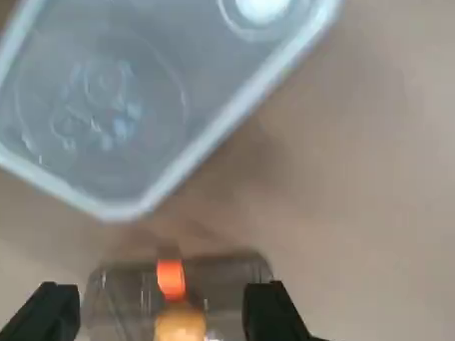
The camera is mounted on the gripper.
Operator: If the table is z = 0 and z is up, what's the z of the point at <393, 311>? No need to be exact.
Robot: It's 0 inches up.
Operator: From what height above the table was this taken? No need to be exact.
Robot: It's 7 inches up.
